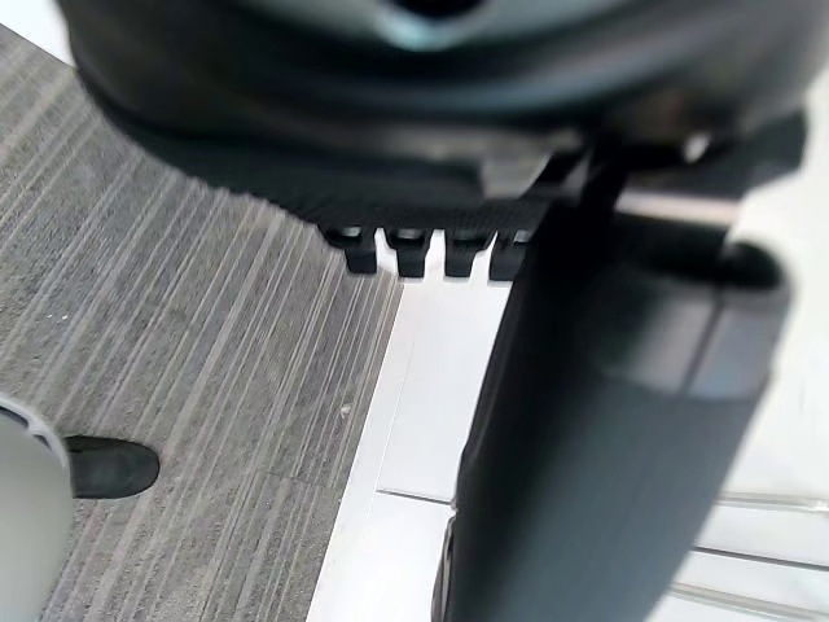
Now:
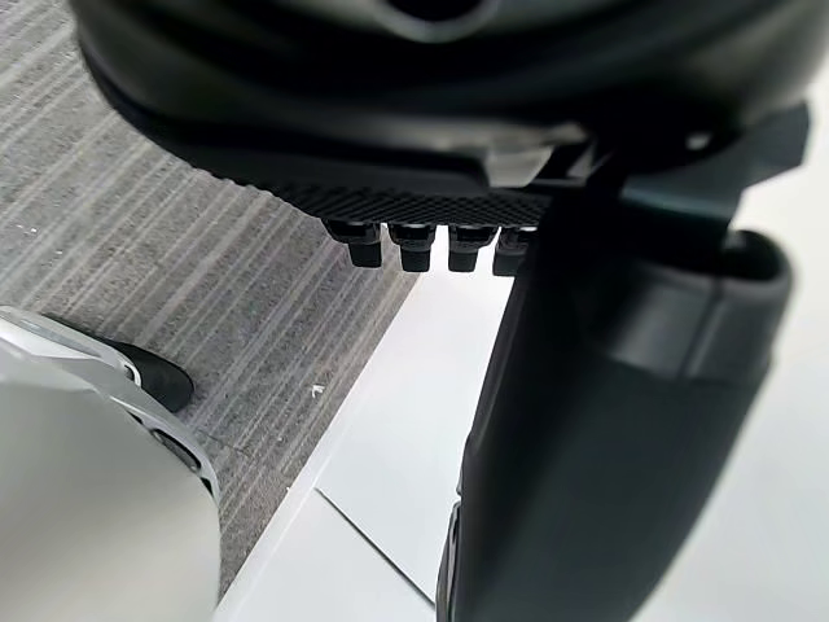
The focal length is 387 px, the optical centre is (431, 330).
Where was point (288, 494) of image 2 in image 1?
[342, 503]
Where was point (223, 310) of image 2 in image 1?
[255, 358]
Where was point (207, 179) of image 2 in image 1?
[214, 237]
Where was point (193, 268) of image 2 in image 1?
[221, 325]
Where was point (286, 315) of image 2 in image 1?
[307, 351]
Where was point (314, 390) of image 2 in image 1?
[342, 412]
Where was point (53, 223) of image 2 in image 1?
[82, 307]
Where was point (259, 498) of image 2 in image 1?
[319, 514]
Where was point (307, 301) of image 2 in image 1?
[320, 334]
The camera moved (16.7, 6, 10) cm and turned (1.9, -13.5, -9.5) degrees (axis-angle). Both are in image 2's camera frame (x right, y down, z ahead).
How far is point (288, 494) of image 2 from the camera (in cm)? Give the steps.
In image 1: (342, 503)
Lens distortion: small
Without the rotation = (342, 503) rotated by (-1.9, 13.5, 9.5) degrees = (406, 503)
Disparity in x = 406 - 288 = 118 px
Pixels from centre = 406 - 431 = -25 px
Depth = (focal length · move right - pixels from centre · move ahead) / disparity = (387 · 16.7 - (-25) · 10) / 118 = (6462.9 - (-250)) / 118 = 6712.9 / 118 = 56.9 cm
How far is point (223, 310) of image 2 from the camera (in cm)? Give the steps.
In image 1: (255, 358)
Lens distortion: small
Without the rotation = (255, 358) rotated by (-1.9, 13.5, 9.5) degrees = (353, 348)
Disparity in x = 353 - 223 = 130 px
Pixels from centre = 353 - 431 = -78 px
Depth = (focal length · move right - pixels from centre · move ahead) / disparity = (387 · 16.7 - (-78) · 10) / 130 = (6462.9 - (-780)) / 130 = 7242.9 / 130 = 55.7 cm
